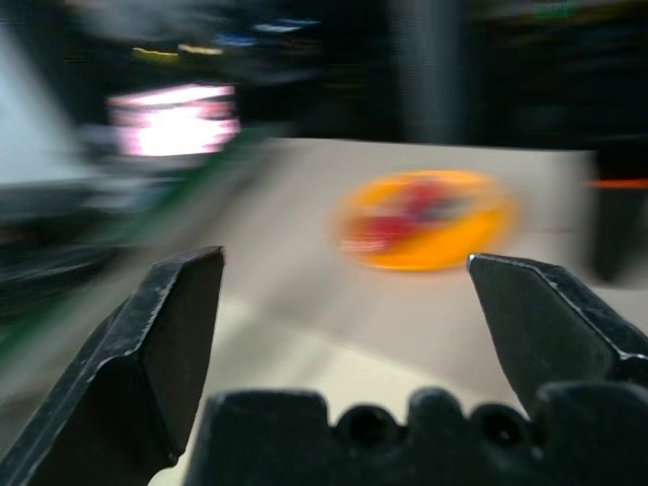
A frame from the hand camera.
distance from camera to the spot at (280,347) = 0.41 meters
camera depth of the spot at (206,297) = 0.09 meters
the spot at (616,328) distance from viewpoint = 0.06 meters
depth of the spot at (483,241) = 0.42 meters
